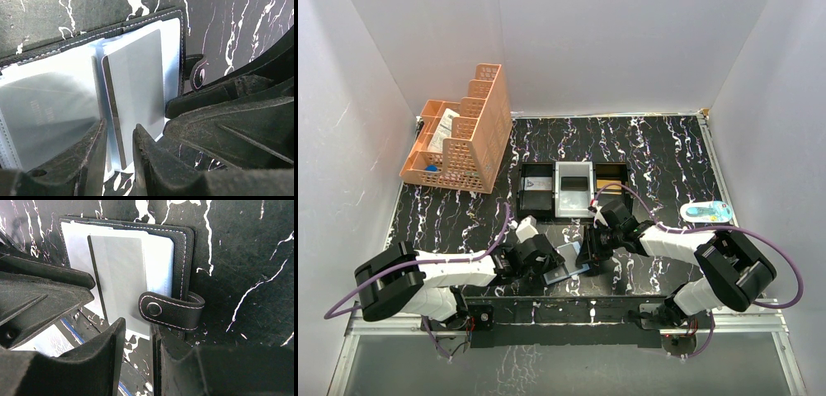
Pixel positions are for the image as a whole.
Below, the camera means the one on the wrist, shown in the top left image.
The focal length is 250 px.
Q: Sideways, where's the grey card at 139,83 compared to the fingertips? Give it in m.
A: 0.013 metres to the right
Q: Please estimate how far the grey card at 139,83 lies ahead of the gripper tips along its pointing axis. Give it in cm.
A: 3.0 centimetres
